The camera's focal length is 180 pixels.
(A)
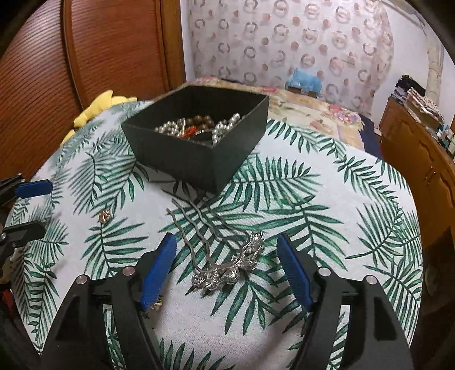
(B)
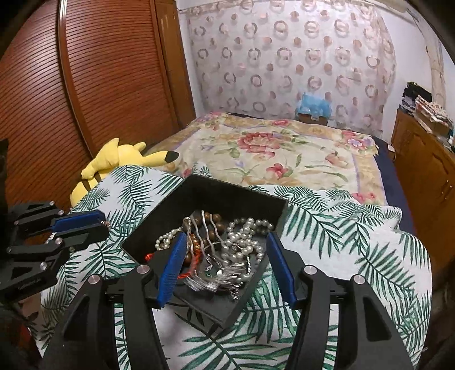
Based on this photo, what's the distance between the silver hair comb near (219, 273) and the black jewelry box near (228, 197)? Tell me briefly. Around 3.4 inches.
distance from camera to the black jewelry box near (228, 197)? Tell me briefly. Around 8.0 inches.
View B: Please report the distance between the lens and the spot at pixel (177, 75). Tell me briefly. Estimated at 65.6 inches.
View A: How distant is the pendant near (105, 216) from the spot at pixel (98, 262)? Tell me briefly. About 1.9 inches, straight-line.
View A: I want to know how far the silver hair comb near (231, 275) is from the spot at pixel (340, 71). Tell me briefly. Estimated: 80.1 inches.
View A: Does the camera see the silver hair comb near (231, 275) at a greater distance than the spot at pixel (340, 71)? No.
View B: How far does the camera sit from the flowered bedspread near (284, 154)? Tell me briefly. 33.9 inches or so.
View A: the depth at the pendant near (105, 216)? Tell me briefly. Estimated at 5.9 inches.
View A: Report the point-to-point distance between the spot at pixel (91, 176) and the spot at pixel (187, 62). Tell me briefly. Close to 91.8 inches.
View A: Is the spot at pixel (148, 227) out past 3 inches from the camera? Yes.
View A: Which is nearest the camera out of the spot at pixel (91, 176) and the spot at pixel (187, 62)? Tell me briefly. The spot at pixel (91, 176), I think.
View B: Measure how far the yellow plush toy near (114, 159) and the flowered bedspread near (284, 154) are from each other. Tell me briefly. I get 31.4 inches.
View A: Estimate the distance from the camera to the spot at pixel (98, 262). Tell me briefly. The depth is 4.7 inches.
